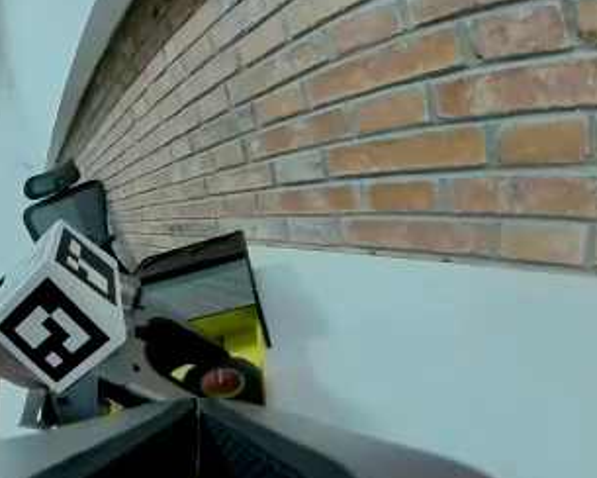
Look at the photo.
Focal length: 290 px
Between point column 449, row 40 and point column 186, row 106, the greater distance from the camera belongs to point column 186, row 106.
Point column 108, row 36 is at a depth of 637 millimetres.
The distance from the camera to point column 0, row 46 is 1474 millimetres.
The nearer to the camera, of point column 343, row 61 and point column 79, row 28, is point column 343, row 61.
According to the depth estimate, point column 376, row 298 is 385 millimetres from the camera.
